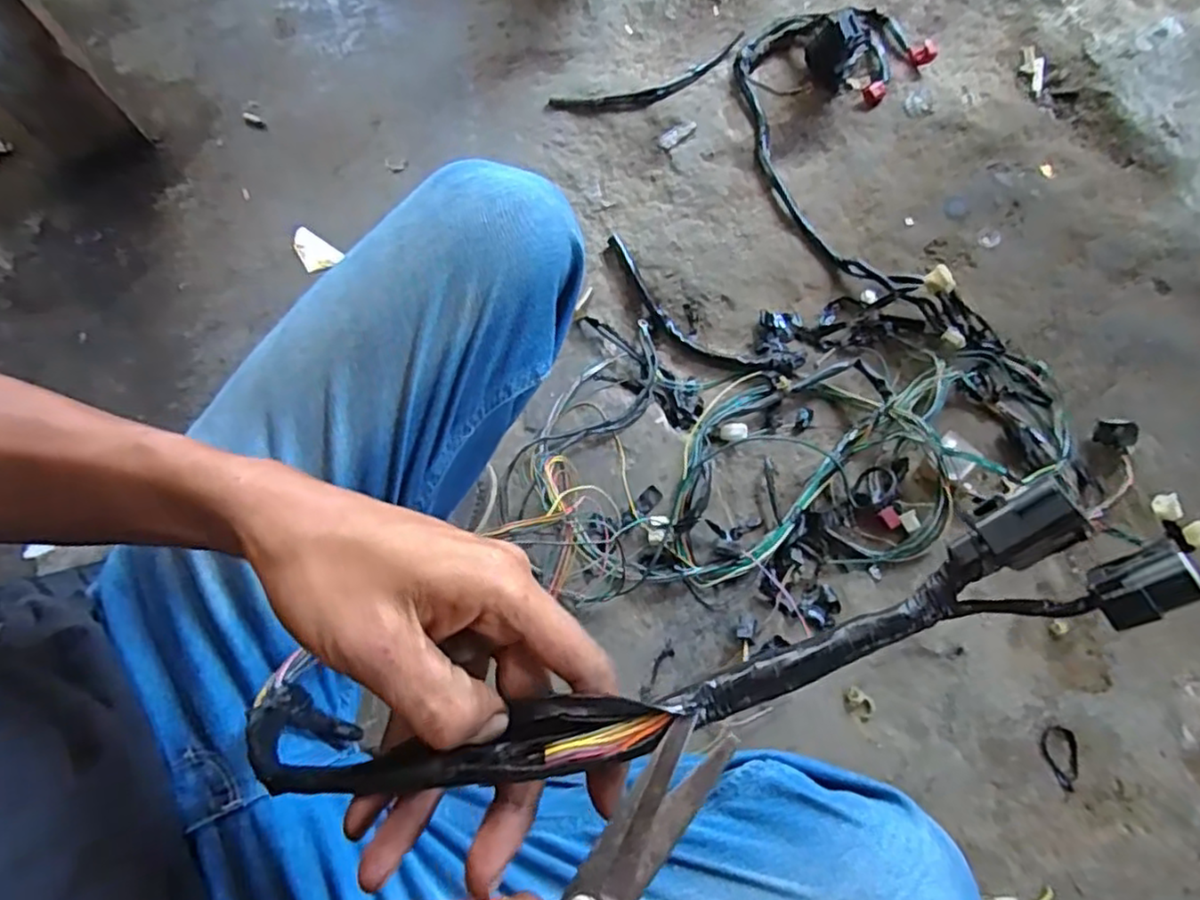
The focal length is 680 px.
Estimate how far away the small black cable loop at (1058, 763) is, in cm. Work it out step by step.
Edge pixels: (1063, 725), (1067, 795)
Physical size ≈ 6.7 cm
Apparent size = √((1067 − 1063)² + (795 − 725)²) = 70 px
Distance from the camera = focal length × physical size ÷ apparent size = 680 × 6.7 ÷ 70 = 65.1 cm
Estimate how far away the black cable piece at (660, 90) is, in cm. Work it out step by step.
Edge pixels: (546, 109), (736, 45)
Physical size ≈ 26.0 cm
Apparent size = √((736 − 546)² + (109 − 45)²) = 200 px
Distance from the camera = focal length × physical size ÷ apparent size = 680 × 26.0 ÷ 200 = 88.4 cm
